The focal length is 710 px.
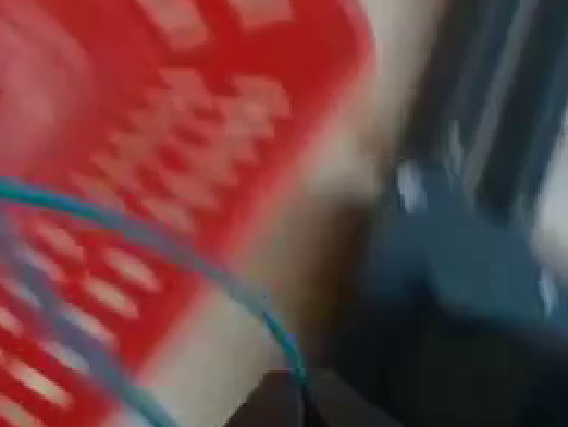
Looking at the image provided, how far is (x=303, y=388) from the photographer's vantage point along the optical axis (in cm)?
9.8

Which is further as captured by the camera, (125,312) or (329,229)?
(329,229)

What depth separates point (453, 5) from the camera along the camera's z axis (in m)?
0.267

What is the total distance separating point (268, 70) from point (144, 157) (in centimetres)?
3.4

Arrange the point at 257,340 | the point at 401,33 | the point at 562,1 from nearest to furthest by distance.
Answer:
the point at 257,340 → the point at 401,33 → the point at 562,1

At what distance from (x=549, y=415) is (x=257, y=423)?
0.424 feet

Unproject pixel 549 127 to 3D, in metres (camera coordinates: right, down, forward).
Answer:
(0.105, -0.033, 0.294)

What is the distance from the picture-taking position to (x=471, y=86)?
25.6 cm

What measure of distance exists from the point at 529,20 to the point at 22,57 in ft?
0.665

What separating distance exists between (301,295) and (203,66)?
0.091 metres

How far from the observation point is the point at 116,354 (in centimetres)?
13.9

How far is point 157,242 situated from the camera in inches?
5.92

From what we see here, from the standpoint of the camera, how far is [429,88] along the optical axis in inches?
10.10

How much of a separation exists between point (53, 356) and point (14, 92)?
5.9 cm

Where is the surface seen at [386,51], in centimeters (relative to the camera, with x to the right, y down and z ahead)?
(3.4, -5.4, 24.8)

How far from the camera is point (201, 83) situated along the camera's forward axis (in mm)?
168

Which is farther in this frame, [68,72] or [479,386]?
[479,386]

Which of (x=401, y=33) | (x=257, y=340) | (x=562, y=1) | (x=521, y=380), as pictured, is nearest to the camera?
(x=521, y=380)

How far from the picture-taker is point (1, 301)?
15.2 centimetres

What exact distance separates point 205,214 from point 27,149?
45mm

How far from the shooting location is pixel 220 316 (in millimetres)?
208

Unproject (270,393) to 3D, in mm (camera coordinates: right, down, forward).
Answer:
(-2, 24, 95)

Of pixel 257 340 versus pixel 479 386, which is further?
pixel 257 340
